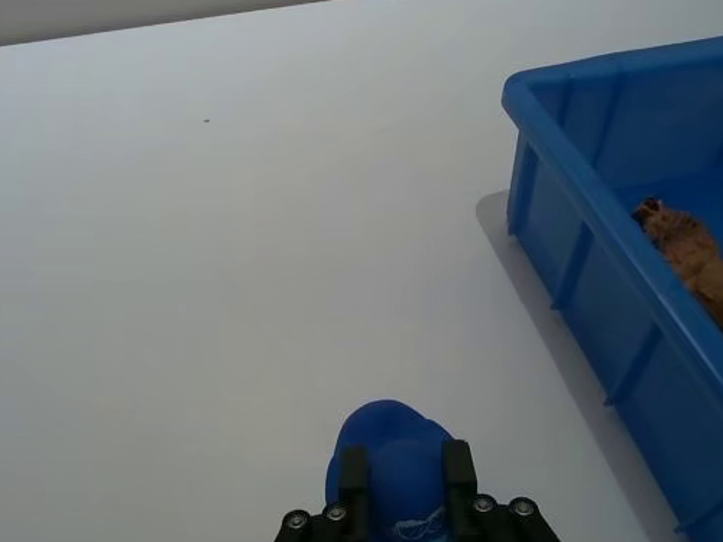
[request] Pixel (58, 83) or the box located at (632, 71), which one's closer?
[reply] the box located at (632, 71)
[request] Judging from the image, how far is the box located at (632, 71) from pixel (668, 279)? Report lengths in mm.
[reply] approximately 114 mm
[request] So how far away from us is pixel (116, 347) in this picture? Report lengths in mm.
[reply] approximately 234 mm
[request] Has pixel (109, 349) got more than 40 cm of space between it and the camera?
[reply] nope
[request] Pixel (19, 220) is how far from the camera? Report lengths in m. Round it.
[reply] approximately 0.28 m
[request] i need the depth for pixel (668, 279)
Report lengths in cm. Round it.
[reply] approximately 15 cm
